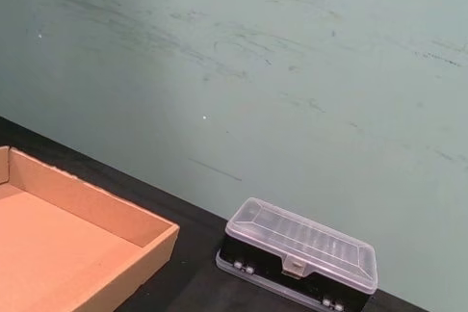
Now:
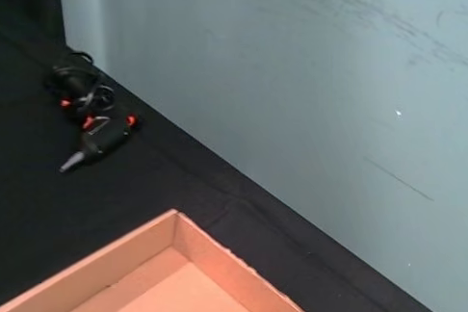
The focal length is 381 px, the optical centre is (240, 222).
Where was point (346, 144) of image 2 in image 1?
[172, 150]
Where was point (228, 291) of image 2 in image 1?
[59, 204]
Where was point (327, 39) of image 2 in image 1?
[143, 68]
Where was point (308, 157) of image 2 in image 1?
[145, 167]
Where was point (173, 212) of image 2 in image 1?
[5, 147]
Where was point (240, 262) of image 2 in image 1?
[64, 173]
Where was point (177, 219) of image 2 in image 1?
[10, 153]
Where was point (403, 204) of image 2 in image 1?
[223, 190]
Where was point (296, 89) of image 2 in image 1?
[126, 111]
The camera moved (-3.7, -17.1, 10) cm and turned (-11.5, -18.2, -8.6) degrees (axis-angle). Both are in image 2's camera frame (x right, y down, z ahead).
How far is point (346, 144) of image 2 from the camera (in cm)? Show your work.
Match in image 1: (172, 150)
Lens distortion: small
Corrected for the turn = (172, 150) rotated by (11.5, 18.2, 8.6) degrees = (312, 66)
Parallax in y = 66 - 144 = -78 px
Pixels from centre = 66 - 222 = -156 px
Depth = (focal length * move down - pixels from centre * move ahead) / parallax = (381 * (-17.1) - (-156) * 10) / (-78) = (-6515.1 - (-1560)) / (-78) = -4955.1 / (-78) = 63.5 cm
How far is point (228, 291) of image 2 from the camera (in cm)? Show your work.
Match in image 1: (59, 204)
Lens distortion: small
Corrected for the turn = (59, 204) rotated by (11.5, 18.2, 8.6) degrees = (198, 113)
Parallax in y = 113 - 291 = -178 px
Pixels from centre = 113 - 222 = -109 px
Depth = (focal length * move down - pixels from centre * move ahead) / parallax = (381 * (-17.1) - (-109) * 10) / (-178) = (-6515.1 - (-1090)) / (-178) = -5425.1 / (-178) = 30.5 cm
